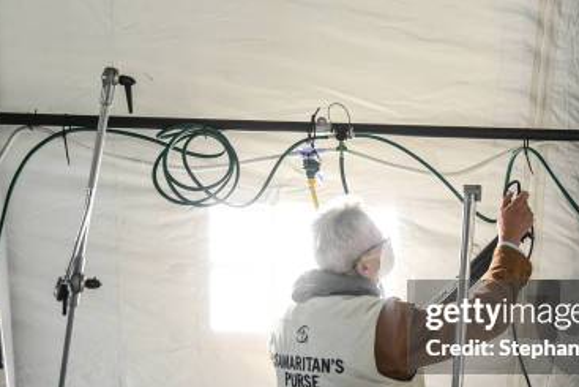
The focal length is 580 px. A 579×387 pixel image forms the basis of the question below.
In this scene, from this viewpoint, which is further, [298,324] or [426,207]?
[426,207]

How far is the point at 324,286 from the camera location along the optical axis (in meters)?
1.37

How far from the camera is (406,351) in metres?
1.22

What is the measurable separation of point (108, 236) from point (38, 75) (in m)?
0.49

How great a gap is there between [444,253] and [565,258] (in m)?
0.39

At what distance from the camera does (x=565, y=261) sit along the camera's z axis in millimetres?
1792

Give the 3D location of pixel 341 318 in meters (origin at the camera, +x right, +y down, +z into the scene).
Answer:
(0.12, 0.28, 1.29)

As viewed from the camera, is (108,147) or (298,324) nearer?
(298,324)

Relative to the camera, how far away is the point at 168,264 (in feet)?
5.84

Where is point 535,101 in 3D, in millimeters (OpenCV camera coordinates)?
(741, -275, 1734)

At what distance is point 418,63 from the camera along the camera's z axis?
67.9 inches

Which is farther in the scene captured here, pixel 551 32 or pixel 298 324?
pixel 551 32

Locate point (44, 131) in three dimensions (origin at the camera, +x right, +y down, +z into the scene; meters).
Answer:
(-0.70, -0.17, 1.73)

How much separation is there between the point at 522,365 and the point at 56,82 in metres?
1.65

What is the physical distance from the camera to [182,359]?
71.1 inches

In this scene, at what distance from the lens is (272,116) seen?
1.73m

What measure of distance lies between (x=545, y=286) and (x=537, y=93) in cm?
60

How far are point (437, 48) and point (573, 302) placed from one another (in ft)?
2.96

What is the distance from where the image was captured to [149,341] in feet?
5.90

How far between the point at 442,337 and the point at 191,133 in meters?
0.87

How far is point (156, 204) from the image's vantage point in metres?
1.76
